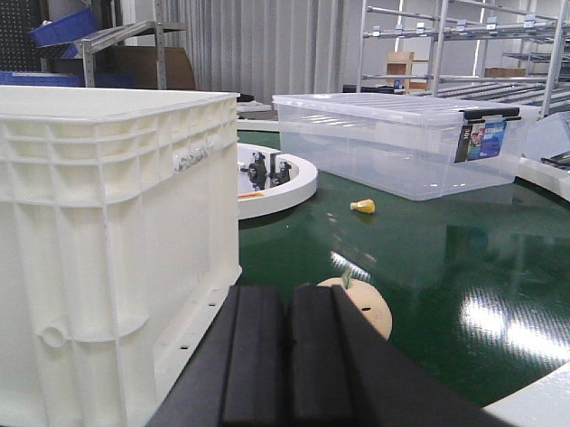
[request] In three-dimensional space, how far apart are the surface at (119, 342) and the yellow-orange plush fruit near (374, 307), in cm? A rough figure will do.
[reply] 20
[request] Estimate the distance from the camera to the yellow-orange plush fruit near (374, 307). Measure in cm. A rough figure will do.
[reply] 38
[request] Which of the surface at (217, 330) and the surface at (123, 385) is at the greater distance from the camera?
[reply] surface at (123, 385)
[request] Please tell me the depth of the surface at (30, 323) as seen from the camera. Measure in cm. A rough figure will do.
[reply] 30
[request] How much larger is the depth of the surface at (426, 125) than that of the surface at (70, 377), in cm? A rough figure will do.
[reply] 53
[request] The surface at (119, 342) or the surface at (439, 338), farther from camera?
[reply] surface at (439, 338)
